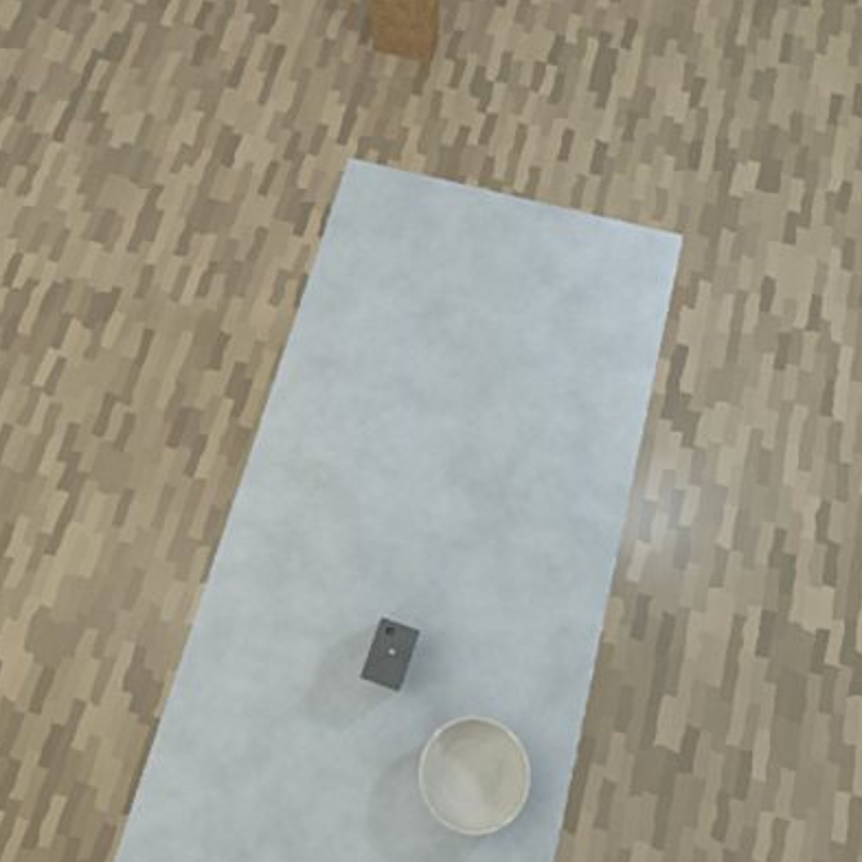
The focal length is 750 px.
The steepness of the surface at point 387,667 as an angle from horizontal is 0 deg.
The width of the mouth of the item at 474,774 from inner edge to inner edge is 5 in.
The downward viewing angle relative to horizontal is 72 deg.
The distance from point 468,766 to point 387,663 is 7 in.
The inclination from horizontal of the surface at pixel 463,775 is 0 deg.
